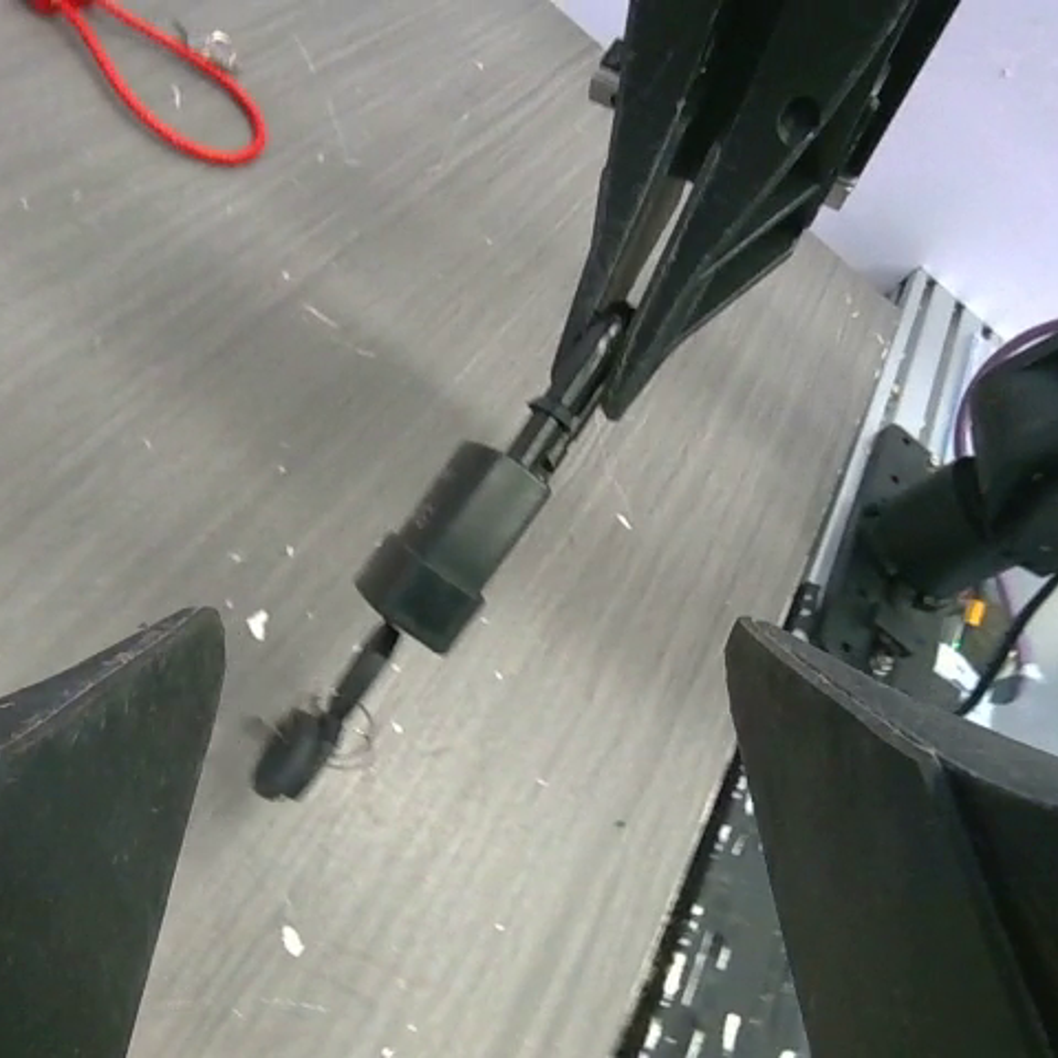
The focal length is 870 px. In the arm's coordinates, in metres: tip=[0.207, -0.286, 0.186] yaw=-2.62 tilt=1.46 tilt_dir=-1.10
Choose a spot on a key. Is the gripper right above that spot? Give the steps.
Key: pixel (305, 748)
Spot straight below the gripper: (262, 839)
Gap right in the image ≈ -0.005 m, after correcting for the viewing angle (in raw pixels, the point is right of the landing spot)
Gap up in the image ≈ 0.009 m
Image right, in the arm's axes = (cos(yaw), sin(yaw)) = (cos(-2.62), sin(-2.62)) = (-0.867, -0.498)
Image up, in the arm's axes = (-sin(yaw), cos(yaw)) = (0.498, -0.867)
Move = gap right × image right + gap up × image up = -0.005 × (-0.867, -0.498) + 0.009 × (0.498, -0.867) = (0.009, -0.005) m
New position = tip + move = (0.207, -0.286) + (0.009, -0.005) = (0.216, -0.291) m
Length of the move = √(0.009² + (-0.005)²) = 0.010 m
Lined up (within 0.02 m)? 0.010 < 0.02, so yes
